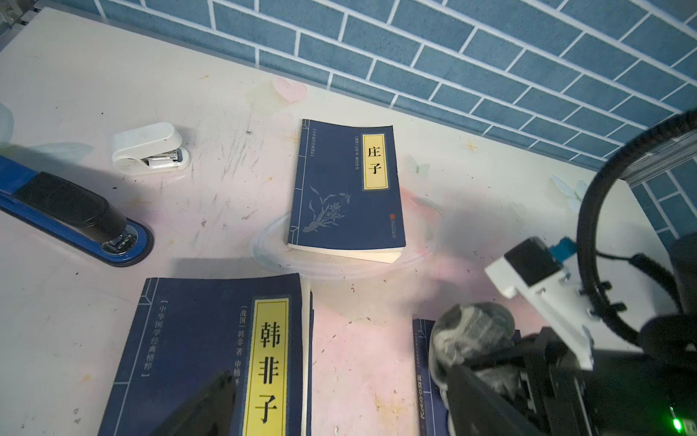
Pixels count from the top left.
Tearing strips off a print of this image starting at its top, which of the blue stapler at column 71, row 215 or the white stapler at column 149, row 149 is torn away first?
(a) the white stapler
(b) the blue stapler
-> (a) the white stapler
If you read the image row by row starting at the bottom edge, which of the white stapler at column 149, row 149 or the blue stapler at column 71, row 215 comes up first?
(a) the white stapler
(b) the blue stapler
-> (b) the blue stapler
